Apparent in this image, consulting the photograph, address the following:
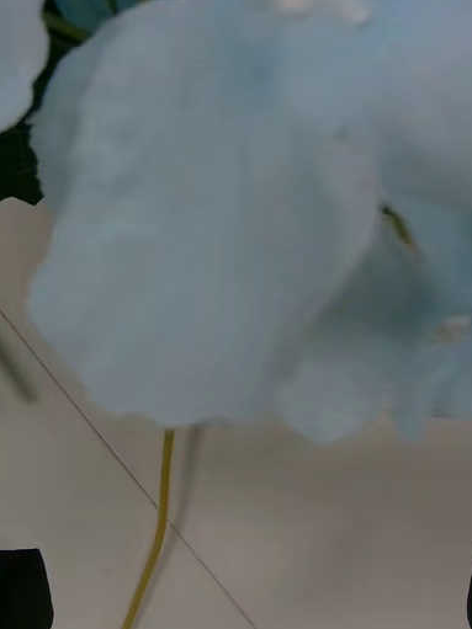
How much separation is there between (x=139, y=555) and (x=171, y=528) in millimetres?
19

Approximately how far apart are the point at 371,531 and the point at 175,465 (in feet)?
0.238

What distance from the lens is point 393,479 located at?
15.9 centimetres

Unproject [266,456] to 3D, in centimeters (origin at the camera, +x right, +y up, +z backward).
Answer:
(1.0, -4.7, -16.0)

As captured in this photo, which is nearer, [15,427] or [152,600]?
[15,427]

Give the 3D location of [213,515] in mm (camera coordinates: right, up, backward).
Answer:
(-8, -71, -170)

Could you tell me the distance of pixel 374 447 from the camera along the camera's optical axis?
155mm

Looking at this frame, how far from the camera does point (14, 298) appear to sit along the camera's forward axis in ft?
0.488

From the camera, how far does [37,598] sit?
10.1cm

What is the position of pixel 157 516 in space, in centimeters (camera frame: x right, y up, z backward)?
(-2.8, -7.3, -17.3)

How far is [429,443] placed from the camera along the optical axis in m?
0.153

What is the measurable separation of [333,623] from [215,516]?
0.068m

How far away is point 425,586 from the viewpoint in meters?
0.173

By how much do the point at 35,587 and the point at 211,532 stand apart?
83mm

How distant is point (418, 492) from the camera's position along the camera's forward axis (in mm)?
160

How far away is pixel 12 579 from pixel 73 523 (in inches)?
3.57

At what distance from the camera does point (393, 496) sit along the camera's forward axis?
0.161 m

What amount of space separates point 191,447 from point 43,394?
0.052m

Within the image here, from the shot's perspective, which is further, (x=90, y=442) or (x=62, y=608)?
(x=62, y=608)

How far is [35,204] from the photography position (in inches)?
5.39

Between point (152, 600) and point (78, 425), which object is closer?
point (78, 425)
